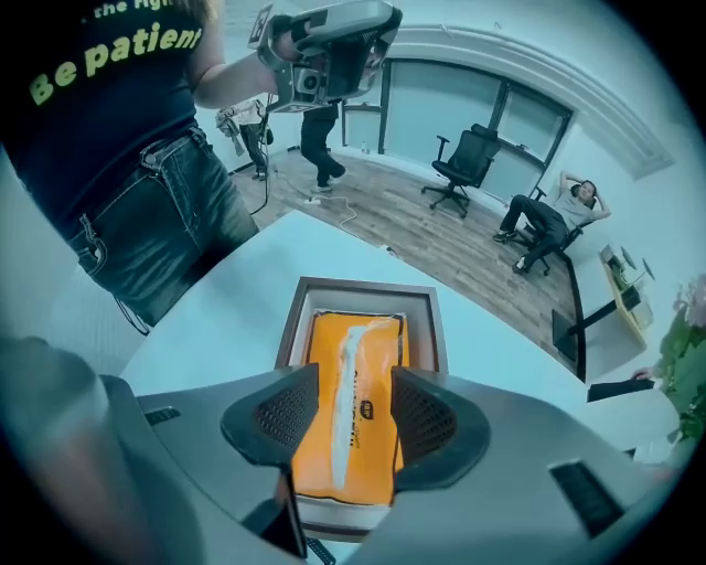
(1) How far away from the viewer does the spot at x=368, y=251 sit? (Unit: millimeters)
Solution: Estimated at 349mm.
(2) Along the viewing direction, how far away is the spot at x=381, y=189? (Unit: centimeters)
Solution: It's about 192.6cm away.
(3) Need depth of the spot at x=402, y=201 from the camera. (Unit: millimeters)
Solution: Roughly 1806mm from the viewpoint.
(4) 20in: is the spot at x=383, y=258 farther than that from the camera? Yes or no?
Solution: no
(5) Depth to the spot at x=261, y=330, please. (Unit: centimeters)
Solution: It's roughly 24.7cm from the lens.
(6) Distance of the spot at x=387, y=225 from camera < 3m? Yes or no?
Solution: yes
